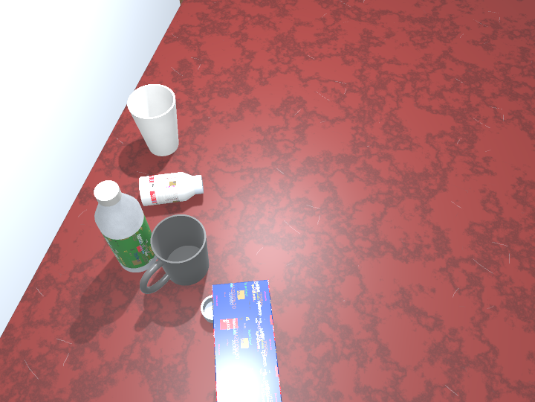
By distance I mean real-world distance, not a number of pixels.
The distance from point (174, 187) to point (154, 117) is 111 millimeters.
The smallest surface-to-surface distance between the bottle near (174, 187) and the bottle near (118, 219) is 46 millimeters.
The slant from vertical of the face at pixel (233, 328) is 90°.
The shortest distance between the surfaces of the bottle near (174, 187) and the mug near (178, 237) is 70 millimeters.
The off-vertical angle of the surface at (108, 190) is 90°.
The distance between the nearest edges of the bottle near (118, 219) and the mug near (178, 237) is 10 millimeters.
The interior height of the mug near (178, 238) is 80 millimeters.
